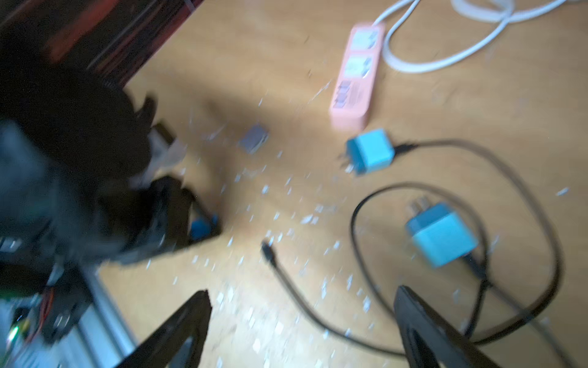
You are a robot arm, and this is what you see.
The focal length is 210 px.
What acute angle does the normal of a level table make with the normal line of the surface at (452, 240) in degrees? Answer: 8
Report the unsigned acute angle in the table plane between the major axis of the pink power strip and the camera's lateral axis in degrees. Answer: 73
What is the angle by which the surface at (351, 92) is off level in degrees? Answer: 2
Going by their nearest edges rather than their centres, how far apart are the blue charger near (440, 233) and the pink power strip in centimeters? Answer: 10.7
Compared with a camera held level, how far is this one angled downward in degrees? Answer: 63
